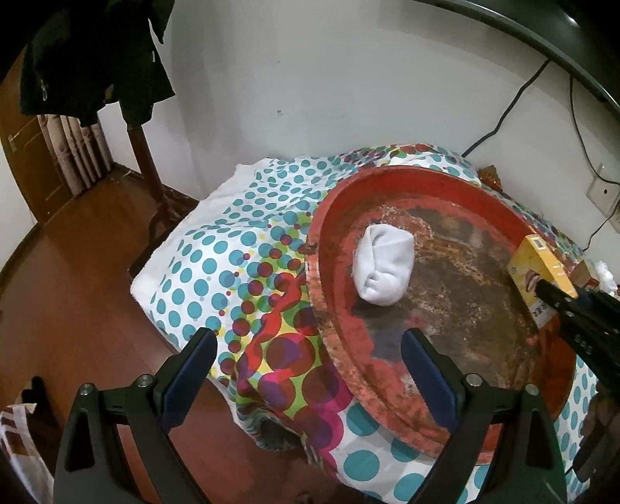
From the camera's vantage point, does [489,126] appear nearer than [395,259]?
No

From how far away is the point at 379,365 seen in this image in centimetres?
15.6

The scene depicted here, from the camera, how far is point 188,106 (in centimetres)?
64.7

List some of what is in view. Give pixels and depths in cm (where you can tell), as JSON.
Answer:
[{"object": "white sock", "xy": [381, 269], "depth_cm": 16.3}, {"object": "dark coat", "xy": [85, 58]}, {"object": "wooden floor", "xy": [78, 309]}]

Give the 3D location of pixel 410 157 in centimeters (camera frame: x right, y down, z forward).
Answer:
(16.1, -16.8, 33.1)

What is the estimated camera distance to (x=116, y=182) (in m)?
1.43

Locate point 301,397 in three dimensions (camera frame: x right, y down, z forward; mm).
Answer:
(-5, 90, 142)

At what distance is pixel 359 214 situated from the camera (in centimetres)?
25.6

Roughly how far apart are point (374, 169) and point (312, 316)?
0.593 ft

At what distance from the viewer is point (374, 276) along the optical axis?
161 mm

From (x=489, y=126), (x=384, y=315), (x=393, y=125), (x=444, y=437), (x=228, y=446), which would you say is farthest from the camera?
(x=228, y=446)

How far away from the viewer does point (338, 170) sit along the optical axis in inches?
19.29

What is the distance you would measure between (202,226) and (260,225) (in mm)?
138

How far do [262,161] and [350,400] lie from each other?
626 mm

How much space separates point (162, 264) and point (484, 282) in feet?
1.57

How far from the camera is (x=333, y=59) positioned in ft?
1.18

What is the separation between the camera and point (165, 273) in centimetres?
35.2

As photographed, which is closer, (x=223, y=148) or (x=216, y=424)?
(x=216, y=424)
